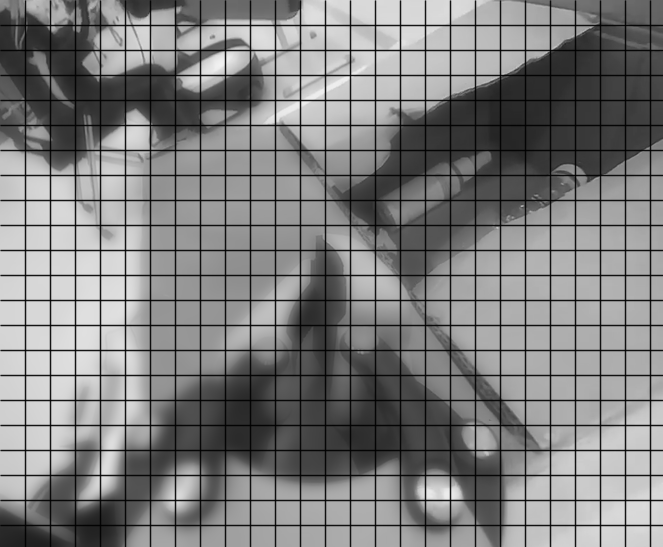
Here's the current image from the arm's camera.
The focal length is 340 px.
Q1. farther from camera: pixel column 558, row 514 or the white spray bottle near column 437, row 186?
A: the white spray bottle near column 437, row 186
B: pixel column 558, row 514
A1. A: the white spray bottle near column 437, row 186

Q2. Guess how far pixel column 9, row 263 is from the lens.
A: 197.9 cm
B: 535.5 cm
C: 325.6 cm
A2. A: 197.9 cm

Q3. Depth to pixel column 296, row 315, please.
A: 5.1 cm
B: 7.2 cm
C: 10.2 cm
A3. C: 10.2 cm

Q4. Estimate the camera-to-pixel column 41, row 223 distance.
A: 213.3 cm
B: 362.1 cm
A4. A: 213.3 cm

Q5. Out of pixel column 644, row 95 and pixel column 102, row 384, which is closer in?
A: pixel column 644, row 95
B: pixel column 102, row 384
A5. A: pixel column 644, row 95

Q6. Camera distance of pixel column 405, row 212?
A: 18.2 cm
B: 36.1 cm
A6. B: 36.1 cm

